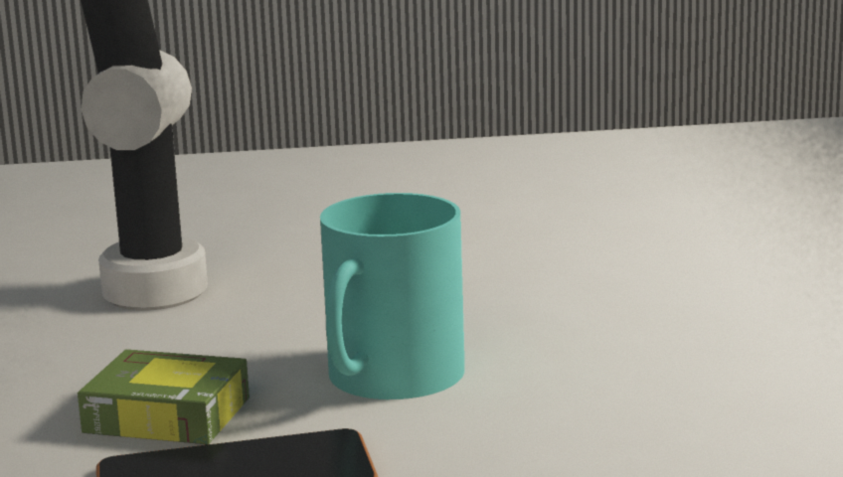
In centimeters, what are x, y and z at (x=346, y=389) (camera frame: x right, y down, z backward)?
(-4.8, 9.7, -105.1)

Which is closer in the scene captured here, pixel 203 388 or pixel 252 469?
pixel 252 469

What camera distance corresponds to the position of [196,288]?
1.22m

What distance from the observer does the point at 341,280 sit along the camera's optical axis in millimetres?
993

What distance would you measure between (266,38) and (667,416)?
223.5 cm

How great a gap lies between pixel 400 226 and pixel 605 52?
7.582ft

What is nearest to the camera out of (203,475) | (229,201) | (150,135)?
(203,475)

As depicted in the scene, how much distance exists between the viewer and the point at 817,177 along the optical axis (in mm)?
1463

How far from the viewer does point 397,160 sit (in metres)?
1.56

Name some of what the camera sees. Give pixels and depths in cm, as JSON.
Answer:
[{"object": "box", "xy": [164, 397], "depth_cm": 98.5}]

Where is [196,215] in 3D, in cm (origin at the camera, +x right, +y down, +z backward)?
(-19.6, -2.0, -141.9)

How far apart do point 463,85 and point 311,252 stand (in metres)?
2.00

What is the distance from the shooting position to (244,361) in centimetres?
103.5

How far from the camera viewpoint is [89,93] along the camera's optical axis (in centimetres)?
115.9

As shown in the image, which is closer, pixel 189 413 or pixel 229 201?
pixel 189 413

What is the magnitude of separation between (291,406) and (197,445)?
74 millimetres

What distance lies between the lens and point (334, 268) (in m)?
1.03

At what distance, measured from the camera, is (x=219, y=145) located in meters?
3.17
